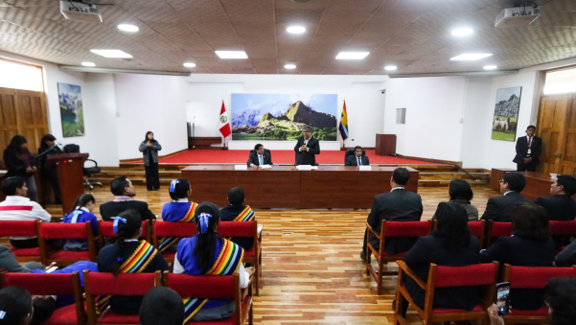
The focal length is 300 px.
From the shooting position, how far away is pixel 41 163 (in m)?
6.18

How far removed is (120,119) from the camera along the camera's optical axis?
933 centimetres

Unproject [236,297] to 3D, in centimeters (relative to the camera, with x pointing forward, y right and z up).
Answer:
(187, -32, -85)

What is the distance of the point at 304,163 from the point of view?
6.59m

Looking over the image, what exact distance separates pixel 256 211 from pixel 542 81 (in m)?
7.81

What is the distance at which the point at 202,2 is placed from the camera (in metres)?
3.44

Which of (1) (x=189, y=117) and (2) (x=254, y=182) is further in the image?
(1) (x=189, y=117)

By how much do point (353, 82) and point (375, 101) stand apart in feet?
4.19

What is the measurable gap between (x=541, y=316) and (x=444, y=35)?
4.10 meters

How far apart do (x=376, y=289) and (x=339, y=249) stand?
0.99 meters

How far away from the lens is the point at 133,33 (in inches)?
188

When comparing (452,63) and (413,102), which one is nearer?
(452,63)

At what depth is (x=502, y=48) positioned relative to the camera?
536 cm

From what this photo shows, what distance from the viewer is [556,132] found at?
6816mm

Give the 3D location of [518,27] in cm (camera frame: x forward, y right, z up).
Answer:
(403, 329, 192)

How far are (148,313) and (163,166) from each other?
8265 mm

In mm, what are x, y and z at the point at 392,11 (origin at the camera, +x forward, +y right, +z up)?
(3559, 1286, 1857)

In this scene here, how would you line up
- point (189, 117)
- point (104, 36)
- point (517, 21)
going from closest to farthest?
point (517, 21) < point (104, 36) < point (189, 117)

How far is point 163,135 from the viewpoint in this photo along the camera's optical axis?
1041 centimetres

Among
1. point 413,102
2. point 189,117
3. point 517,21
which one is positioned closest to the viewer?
point 517,21

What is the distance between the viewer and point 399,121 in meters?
11.1

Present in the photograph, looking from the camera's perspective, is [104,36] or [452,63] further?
[452,63]

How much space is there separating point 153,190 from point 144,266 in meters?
6.25
